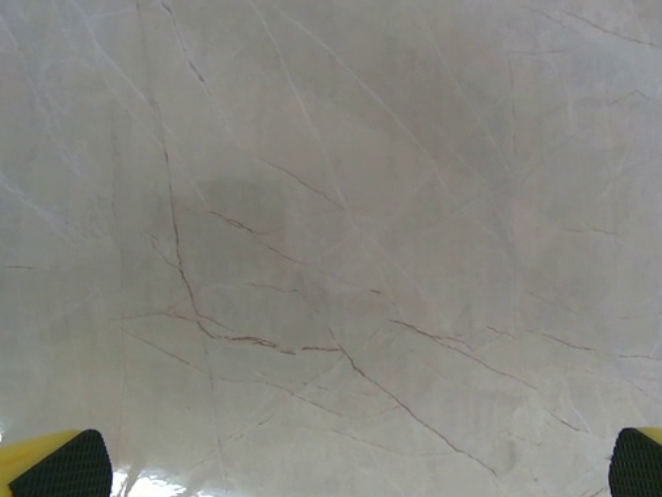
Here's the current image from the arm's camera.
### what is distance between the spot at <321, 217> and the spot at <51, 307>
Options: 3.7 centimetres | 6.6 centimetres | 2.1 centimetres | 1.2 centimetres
6.6 centimetres

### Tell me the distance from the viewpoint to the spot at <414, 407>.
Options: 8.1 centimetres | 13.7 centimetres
13.7 centimetres

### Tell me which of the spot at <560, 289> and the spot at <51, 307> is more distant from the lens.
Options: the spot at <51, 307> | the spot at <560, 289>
the spot at <560, 289>

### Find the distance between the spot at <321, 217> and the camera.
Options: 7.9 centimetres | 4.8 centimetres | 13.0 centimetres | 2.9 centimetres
13.0 centimetres

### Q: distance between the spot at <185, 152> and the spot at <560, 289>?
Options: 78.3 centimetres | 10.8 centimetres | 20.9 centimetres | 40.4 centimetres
10.8 centimetres

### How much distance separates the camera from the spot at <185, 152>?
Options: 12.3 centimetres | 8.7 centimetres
12.3 centimetres

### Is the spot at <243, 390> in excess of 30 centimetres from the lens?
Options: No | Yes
No

